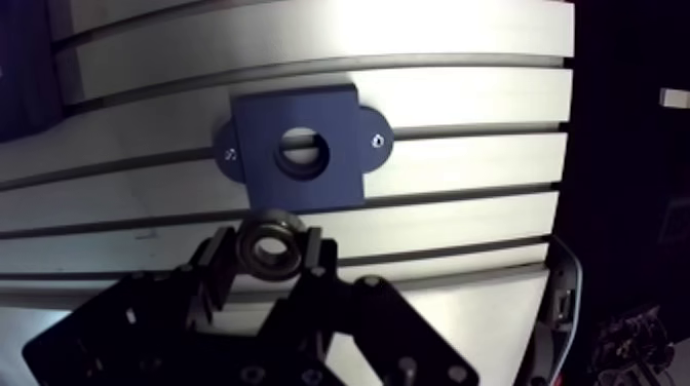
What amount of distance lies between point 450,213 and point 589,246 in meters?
1.625

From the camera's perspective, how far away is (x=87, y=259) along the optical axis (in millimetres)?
296

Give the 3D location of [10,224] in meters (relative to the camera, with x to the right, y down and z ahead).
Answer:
(-0.314, 0.020, 0.277)

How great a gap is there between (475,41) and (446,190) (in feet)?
0.358

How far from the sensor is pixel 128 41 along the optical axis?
22.0 cm

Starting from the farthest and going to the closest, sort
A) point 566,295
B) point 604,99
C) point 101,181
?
point 604,99 > point 566,295 > point 101,181

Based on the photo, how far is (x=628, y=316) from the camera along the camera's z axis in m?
1.665

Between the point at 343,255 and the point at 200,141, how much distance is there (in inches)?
5.36

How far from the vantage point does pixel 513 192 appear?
0.947 feet

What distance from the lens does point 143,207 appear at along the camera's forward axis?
0.276 meters

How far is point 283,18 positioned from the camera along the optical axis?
223 mm

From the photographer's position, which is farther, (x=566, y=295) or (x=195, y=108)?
(x=566, y=295)

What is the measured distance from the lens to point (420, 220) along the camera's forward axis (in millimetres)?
292

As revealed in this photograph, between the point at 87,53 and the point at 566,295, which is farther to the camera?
the point at 566,295

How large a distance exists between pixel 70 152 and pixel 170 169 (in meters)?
0.090

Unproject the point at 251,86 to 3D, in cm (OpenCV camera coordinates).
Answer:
(-5.8, -7.5, 24.2)

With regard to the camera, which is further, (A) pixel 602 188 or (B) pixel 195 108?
(A) pixel 602 188

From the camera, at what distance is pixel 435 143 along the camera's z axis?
265 millimetres

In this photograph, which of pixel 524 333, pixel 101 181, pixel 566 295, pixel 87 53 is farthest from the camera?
pixel 524 333

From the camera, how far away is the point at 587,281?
161.4cm

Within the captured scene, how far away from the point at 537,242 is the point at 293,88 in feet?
0.779

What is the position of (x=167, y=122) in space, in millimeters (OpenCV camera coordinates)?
(-119, -56, 248)

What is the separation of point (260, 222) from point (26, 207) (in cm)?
26.9
